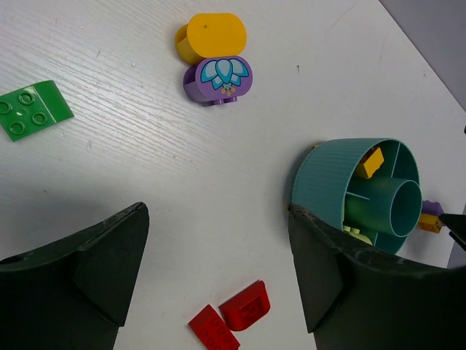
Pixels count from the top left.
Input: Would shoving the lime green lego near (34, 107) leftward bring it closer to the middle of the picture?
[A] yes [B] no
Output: B
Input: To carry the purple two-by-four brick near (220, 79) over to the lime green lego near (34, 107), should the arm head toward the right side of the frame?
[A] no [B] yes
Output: A
